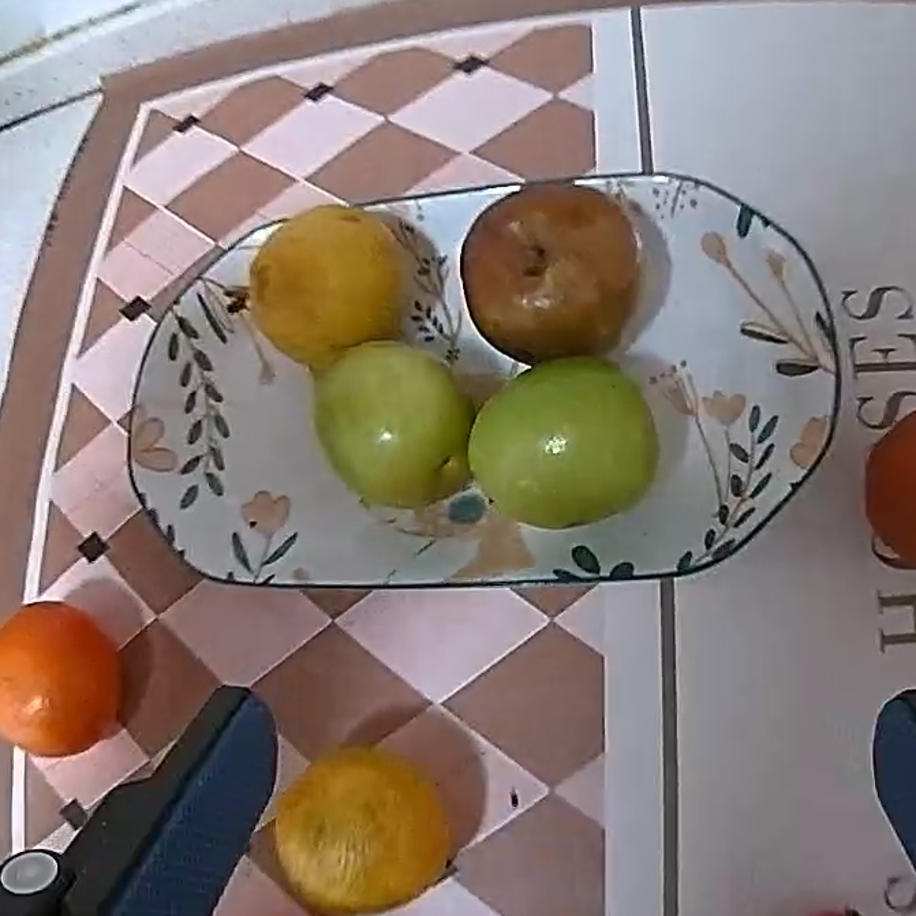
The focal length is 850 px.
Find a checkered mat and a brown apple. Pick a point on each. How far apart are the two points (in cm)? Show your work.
Checkered mat: at (522, 675), depth ≈ 29.4 cm
Brown apple: at (552, 270), depth ≈ 26.9 cm
Gap in the image plane ≈ 13.8 cm
Depth gap = 29.4 − 26.9 = 2.5 cm
Distance = √(gap in the image plane² + depth gap²) = √(13.8² + 2.5²) = 14.0 cm
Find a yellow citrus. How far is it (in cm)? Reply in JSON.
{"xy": [359, 829], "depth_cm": 23.3}
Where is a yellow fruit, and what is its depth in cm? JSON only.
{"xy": [325, 279], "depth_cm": 28.4}
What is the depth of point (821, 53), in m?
0.362
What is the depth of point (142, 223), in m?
0.394
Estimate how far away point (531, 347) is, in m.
0.281
